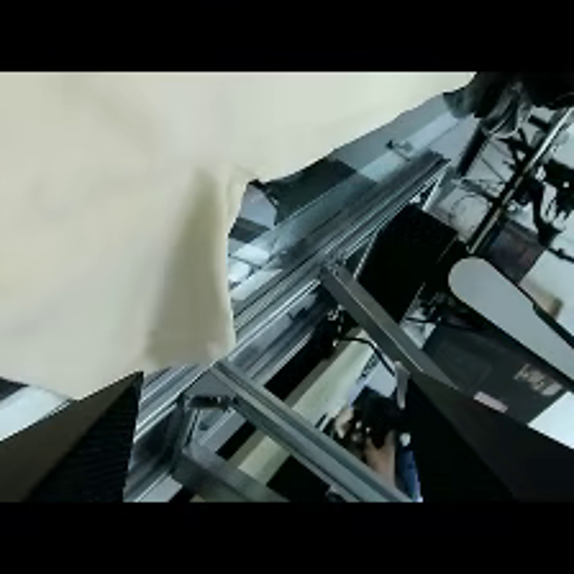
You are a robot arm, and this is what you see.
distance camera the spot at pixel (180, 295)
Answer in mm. Estimated at 351mm.
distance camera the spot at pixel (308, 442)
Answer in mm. Estimated at 435mm.
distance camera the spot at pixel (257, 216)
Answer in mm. Estimated at 434mm.
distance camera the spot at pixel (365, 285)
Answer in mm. Estimated at 751mm.
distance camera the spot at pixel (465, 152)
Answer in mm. Estimated at 1043mm.
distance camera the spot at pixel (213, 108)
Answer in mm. Estimated at 286mm.
